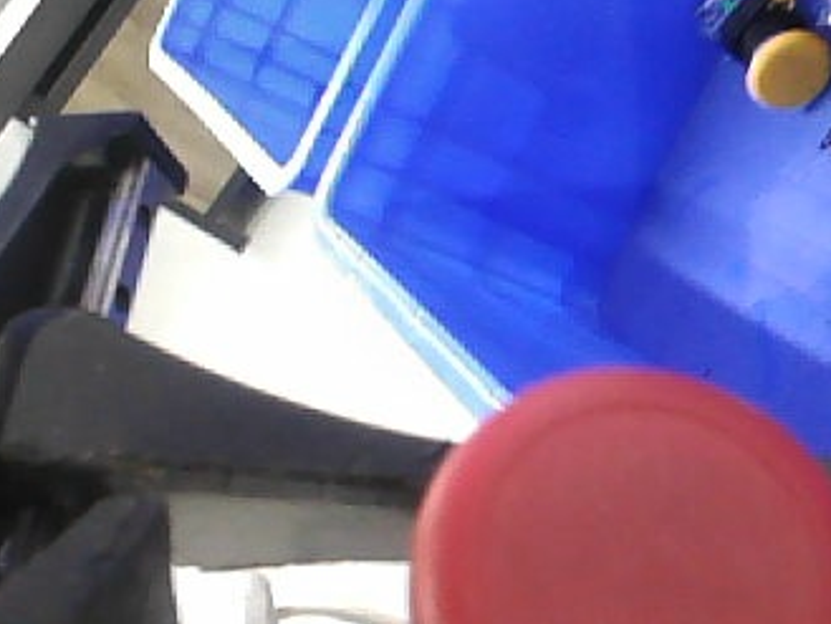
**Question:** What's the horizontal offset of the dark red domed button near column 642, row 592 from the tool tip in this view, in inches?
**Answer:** 0.4 inches to the right.

